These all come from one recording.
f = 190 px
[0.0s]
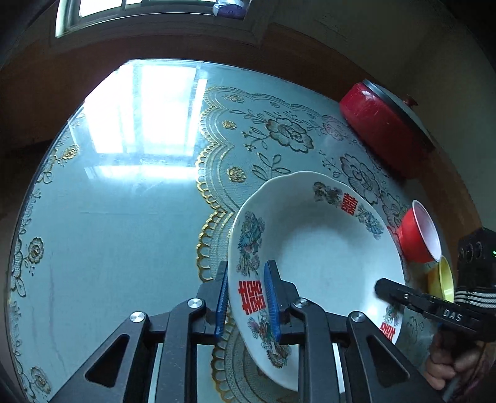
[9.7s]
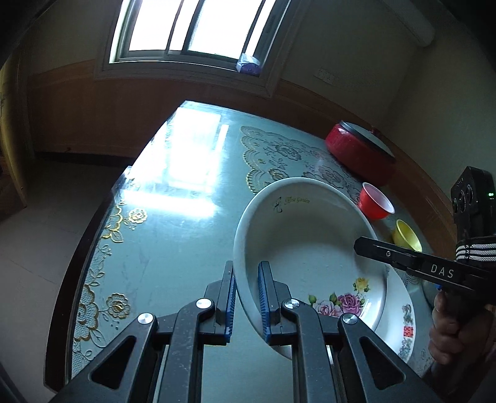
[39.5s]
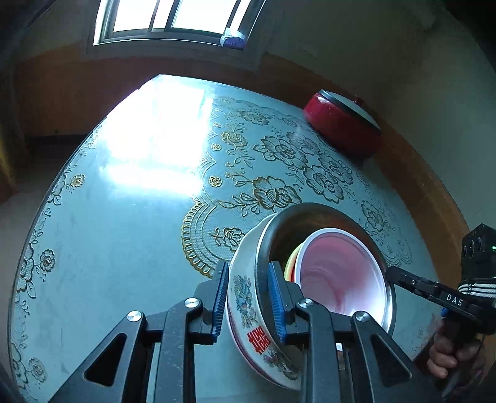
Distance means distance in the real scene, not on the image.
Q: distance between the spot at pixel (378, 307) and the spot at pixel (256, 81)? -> 144.2 centimetres
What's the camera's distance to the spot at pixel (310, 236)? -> 15.6 centimetres
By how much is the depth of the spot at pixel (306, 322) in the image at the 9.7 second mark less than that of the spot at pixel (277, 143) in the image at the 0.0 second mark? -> 19.1 centimetres
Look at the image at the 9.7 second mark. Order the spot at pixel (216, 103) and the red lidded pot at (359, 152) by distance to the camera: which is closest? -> the red lidded pot at (359, 152)
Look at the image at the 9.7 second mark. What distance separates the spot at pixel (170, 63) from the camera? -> 92.1 centimetres
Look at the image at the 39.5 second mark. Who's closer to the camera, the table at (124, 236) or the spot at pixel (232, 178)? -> the table at (124, 236)
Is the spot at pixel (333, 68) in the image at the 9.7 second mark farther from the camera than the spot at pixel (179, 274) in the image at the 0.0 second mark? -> yes
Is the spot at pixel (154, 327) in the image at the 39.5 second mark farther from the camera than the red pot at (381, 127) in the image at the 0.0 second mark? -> no
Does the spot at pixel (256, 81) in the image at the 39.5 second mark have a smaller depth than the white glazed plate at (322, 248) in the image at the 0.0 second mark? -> no
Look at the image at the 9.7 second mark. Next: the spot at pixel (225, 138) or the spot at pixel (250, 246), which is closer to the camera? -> the spot at pixel (250, 246)
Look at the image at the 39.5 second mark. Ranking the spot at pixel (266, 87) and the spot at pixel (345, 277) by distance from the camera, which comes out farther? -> the spot at pixel (266, 87)
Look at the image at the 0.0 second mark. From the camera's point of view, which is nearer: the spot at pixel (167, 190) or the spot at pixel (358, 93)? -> the spot at pixel (167, 190)
